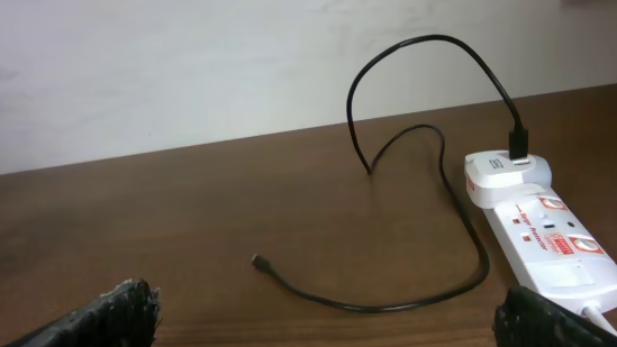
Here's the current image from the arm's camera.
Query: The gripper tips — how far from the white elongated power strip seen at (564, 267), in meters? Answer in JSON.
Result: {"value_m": 0.249}
